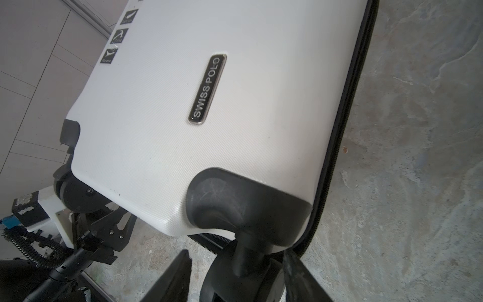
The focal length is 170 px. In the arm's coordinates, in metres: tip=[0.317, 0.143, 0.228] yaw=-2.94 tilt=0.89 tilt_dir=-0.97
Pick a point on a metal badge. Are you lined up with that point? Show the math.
Metal badge: at (215, 66)
Where the gripper would land if lowered straight down: (238, 256)
Error right in the picture ~ -0.009 m
Error up in the picture ~ 0.127 m
Picture right, in the arm's axes = (cos(yaw), sin(yaw)) = (cos(-2.94), sin(-2.94)) = (-0.980, -0.200)
Picture up, in the arm's axes = (-sin(yaw), cos(yaw)) = (0.200, -0.980)
Move = error right * picture right + error up * picture up = -0.009 * (-0.980, -0.200) + 0.127 * (0.200, -0.980) = (0.034, -0.123) m
Target = tip + move = (0.317, 0.143) + (0.034, -0.123) = (0.351, 0.020) m
Distance to move = sqrt(0.034**2 + (-0.123)**2) = 0.128 m
Lined up (within 0.02 m)? 0.128 >= 0.02, so no
